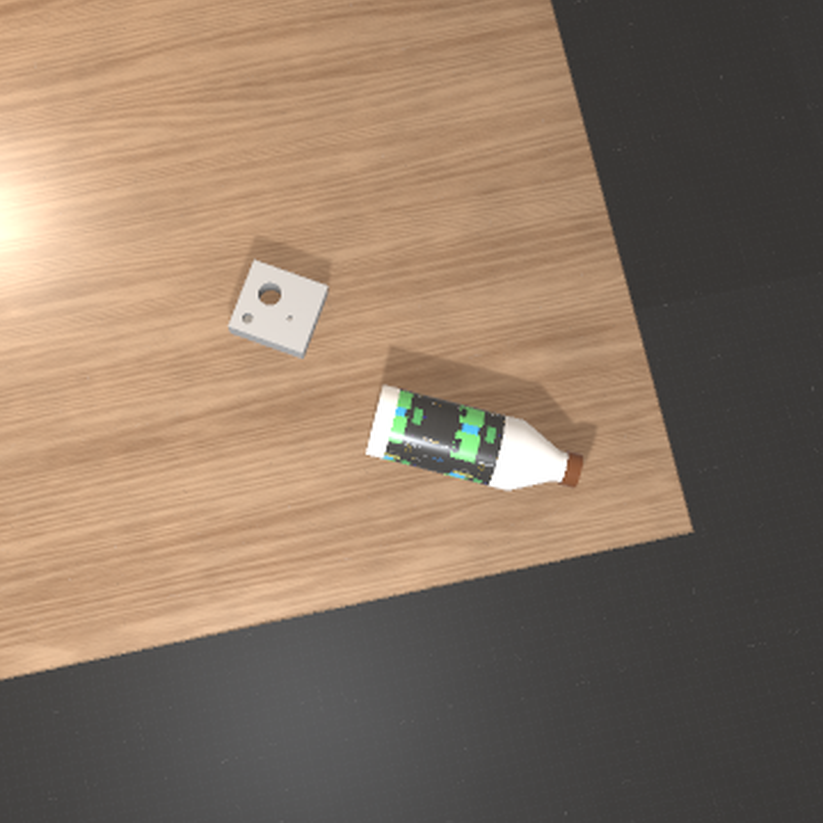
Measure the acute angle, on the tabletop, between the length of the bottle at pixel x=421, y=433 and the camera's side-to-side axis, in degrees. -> 14
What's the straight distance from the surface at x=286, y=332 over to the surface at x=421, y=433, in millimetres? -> 151
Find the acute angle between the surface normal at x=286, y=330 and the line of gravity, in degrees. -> 1
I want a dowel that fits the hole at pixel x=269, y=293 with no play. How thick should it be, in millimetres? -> 21
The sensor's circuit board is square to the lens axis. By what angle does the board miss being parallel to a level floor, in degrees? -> 10
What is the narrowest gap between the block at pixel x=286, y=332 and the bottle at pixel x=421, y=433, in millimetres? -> 76
